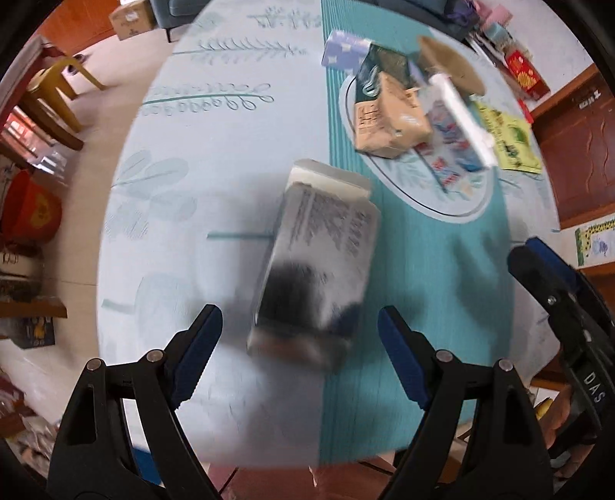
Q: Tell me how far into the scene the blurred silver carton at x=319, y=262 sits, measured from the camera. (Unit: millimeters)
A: around 149 millimeters
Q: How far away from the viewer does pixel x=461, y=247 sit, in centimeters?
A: around 19.3 centimeters
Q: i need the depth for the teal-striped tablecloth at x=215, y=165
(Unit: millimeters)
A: around 173 millimeters
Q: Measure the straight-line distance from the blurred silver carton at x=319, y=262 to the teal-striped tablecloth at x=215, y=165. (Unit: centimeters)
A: around 11.0 centimeters
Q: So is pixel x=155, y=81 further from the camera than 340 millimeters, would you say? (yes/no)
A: no
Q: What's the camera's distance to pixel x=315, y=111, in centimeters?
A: around 19.6 centimeters
